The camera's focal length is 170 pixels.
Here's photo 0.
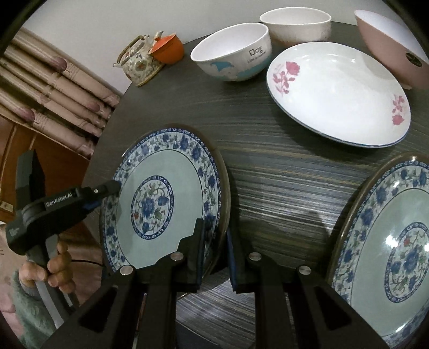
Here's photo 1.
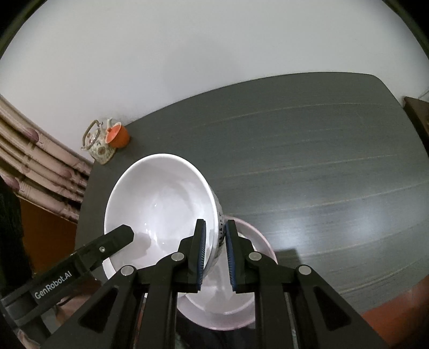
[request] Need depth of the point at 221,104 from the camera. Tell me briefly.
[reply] The depth is 406 millimetres.
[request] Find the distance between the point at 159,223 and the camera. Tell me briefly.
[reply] Estimated at 163 millimetres.
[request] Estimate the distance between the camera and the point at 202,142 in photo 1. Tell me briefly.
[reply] Depth: 373 millimetres.
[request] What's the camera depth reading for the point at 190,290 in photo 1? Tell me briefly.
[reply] That's 64 millimetres.
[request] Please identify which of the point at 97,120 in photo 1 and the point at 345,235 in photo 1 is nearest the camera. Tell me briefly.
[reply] The point at 345,235 in photo 1 is closest.
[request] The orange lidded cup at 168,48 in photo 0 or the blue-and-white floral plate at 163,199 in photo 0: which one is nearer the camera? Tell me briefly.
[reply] The blue-and-white floral plate is in front.
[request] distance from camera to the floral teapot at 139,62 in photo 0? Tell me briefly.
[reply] That's 324 millimetres.
